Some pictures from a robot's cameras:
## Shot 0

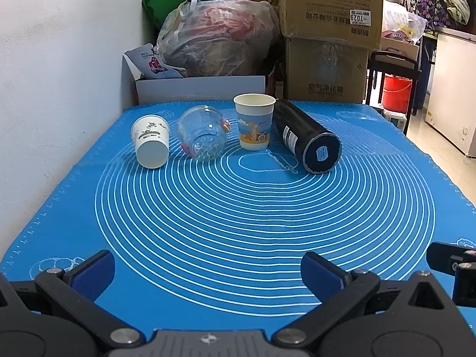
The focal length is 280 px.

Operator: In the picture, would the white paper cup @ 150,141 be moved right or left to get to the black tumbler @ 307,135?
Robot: right
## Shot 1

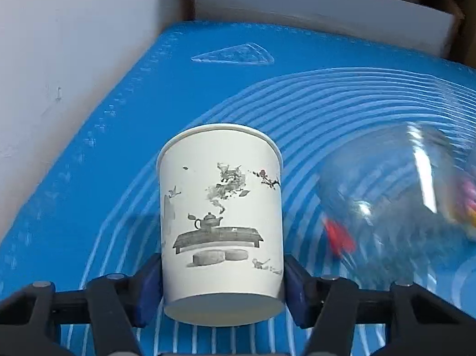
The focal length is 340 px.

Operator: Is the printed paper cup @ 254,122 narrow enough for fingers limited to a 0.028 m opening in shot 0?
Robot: no
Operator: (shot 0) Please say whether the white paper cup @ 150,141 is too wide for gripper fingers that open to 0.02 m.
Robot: yes
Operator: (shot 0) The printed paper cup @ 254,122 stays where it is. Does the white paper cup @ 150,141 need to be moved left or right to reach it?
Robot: right
